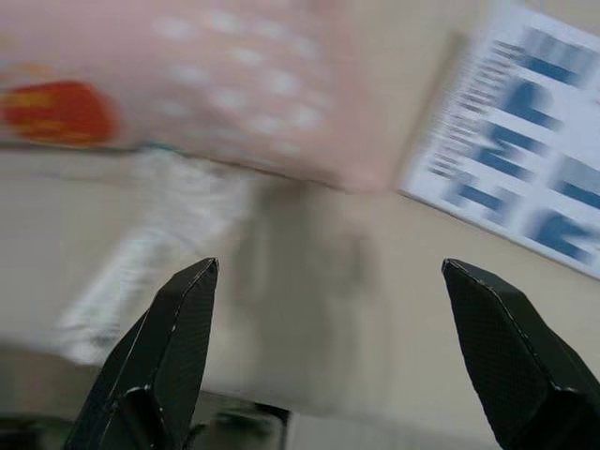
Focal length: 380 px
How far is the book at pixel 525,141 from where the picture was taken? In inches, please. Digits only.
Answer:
11.3
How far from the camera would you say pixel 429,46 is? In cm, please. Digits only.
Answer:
30.5
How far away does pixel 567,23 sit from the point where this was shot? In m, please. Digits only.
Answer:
0.309
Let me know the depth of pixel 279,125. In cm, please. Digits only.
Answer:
24.9
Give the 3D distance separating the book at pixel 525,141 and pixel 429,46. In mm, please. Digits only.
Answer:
104
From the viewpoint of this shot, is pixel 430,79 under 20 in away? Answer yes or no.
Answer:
Yes.
